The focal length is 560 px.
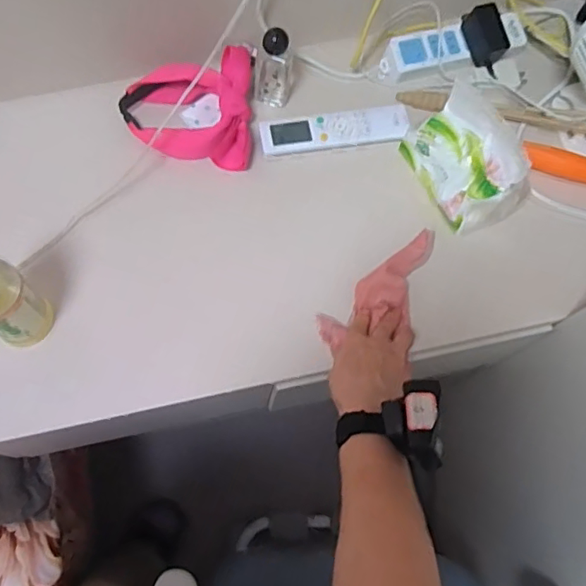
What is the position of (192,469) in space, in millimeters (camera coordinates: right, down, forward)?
(-236, 414, 1297)

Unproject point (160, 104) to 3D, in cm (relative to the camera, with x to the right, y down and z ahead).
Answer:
(-18.1, -25.7, 74.1)

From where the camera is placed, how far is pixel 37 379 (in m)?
0.631

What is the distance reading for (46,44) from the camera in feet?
3.038

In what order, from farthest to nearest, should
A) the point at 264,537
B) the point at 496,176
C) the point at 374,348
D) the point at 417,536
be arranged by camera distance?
the point at 264,537 → the point at 496,176 → the point at 374,348 → the point at 417,536

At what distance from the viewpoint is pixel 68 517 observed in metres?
0.887

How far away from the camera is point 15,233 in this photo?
777 millimetres

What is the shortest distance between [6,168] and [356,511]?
0.651 m

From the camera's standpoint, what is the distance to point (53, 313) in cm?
63.5

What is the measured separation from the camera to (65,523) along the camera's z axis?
87.0 centimetres

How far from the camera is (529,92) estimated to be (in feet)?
2.700

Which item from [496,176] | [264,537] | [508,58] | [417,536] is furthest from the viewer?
[264,537]

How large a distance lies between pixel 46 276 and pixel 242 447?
2.492ft

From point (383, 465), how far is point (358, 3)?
0.596 metres

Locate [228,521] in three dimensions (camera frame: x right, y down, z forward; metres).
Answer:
(-0.142, 0.496, 1.216)

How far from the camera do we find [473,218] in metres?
0.692

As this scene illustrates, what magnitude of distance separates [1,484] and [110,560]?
1.684ft

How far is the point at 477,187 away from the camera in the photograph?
67.0 cm

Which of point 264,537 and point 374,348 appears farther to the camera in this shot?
point 264,537

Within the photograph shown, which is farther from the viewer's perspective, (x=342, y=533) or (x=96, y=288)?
(x=96, y=288)

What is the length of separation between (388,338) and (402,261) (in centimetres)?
11.0

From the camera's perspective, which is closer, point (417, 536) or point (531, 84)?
point (417, 536)

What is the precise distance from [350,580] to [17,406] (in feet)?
1.400
